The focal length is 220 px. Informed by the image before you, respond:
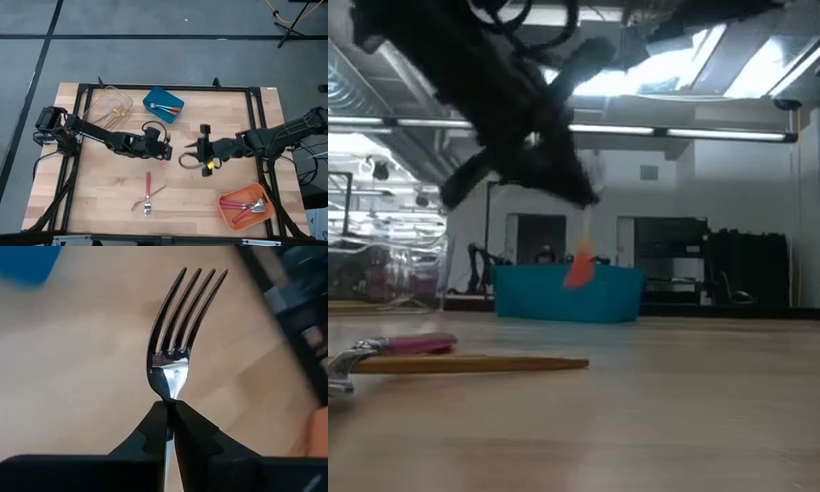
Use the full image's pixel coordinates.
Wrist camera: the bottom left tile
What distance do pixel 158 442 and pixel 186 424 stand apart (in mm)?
17

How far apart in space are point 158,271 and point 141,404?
18.9 cm

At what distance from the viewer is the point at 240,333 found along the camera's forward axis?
0.369 meters

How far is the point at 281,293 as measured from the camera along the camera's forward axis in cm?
45.5

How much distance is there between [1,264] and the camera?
17.0 centimetres

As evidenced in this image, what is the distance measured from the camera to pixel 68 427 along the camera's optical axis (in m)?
0.178

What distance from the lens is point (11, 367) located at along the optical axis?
16.8 centimetres

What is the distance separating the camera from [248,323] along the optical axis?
1.285 ft

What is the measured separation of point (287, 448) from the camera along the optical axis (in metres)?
0.341

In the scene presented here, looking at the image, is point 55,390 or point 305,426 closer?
point 55,390

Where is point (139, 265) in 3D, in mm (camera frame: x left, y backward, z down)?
(32, -287, -135)

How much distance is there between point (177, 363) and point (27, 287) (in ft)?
0.569

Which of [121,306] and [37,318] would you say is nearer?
[37,318]

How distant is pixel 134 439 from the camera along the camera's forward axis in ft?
0.217

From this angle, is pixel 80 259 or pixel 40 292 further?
pixel 80 259

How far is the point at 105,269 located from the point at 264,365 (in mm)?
286

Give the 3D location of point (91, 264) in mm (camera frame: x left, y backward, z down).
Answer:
(82, -244, -118)
